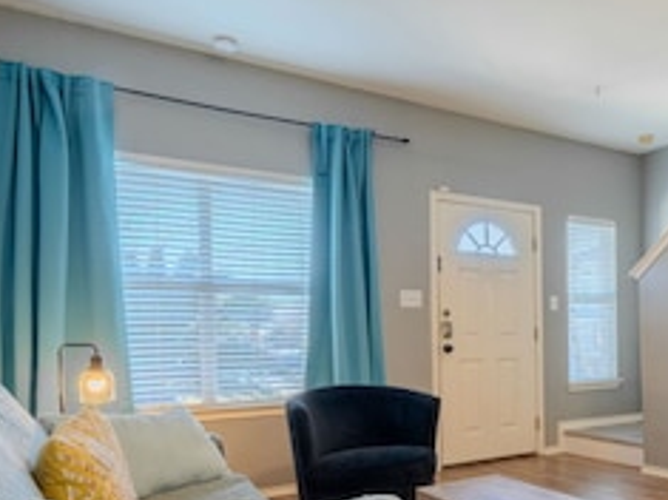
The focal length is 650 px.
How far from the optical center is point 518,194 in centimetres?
509

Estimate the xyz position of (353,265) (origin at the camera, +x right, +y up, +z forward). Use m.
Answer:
(0.19, -0.13, 4.39)

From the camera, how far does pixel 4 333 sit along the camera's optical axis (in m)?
3.77

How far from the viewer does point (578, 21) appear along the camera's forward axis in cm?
344

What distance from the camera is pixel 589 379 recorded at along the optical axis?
17.2ft

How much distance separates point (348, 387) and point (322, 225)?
131 centimetres

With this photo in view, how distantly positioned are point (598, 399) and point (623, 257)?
1327 mm

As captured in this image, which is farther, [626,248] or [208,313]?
[626,248]

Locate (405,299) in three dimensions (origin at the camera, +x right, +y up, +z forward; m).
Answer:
(0.55, -0.37, 4.63)

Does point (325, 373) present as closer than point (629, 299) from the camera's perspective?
Yes

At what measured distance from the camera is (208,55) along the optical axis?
442 centimetres

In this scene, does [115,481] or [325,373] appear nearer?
[115,481]

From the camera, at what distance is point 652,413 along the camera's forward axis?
12.5ft

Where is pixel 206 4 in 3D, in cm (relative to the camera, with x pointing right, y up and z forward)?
(-53, 117, 378)

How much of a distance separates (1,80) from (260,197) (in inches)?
51.7

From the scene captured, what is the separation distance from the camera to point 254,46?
4229mm

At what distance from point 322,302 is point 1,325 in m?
1.61

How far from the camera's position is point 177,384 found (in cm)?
415

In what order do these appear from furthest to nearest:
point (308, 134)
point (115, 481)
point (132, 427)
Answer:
point (308, 134) > point (132, 427) > point (115, 481)

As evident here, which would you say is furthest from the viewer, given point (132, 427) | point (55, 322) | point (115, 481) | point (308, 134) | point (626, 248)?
point (626, 248)

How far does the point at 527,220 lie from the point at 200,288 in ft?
8.12

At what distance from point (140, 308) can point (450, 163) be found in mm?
2270

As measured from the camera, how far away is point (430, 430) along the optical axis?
129 inches
